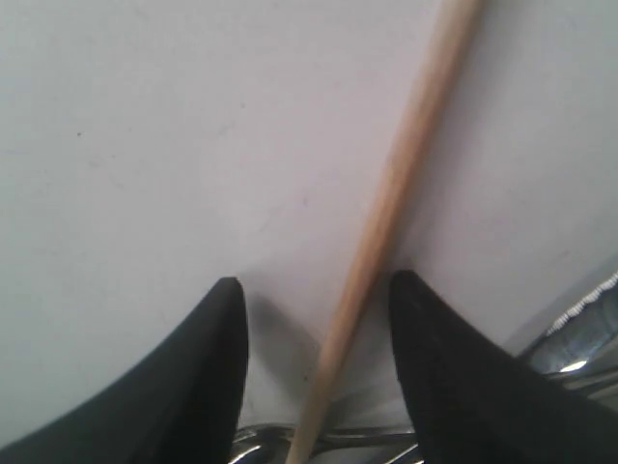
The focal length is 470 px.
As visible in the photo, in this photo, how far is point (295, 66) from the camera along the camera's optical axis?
0.364ft

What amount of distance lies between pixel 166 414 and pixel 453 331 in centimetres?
5.2

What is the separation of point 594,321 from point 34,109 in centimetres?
15.0

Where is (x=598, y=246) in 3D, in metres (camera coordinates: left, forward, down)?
(-0.071, 0.117, 0.008)

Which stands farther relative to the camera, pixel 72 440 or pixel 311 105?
pixel 311 105

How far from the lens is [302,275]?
12.7 centimetres

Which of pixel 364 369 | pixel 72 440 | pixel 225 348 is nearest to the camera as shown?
pixel 72 440

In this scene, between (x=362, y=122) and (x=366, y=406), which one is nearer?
(x=362, y=122)

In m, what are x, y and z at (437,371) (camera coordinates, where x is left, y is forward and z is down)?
(-0.021, 0.077, 0.026)

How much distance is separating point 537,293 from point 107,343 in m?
0.118

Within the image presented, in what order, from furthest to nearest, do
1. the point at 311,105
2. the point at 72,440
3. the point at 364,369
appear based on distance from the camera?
1. the point at 364,369
2. the point at 311,105
3. the point at 72,440

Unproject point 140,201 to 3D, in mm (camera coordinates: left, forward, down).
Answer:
(43, 124, -3)

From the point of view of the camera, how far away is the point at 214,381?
0.079 meters

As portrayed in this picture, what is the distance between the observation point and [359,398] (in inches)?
5.42

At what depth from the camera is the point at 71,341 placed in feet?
0.456

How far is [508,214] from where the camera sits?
117mm

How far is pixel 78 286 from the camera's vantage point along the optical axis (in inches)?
5.25

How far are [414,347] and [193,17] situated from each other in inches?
3.37

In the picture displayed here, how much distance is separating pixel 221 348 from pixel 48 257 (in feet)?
0.234

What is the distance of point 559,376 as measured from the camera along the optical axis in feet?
0.412

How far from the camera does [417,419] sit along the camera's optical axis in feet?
0.282

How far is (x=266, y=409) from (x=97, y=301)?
0.189ft
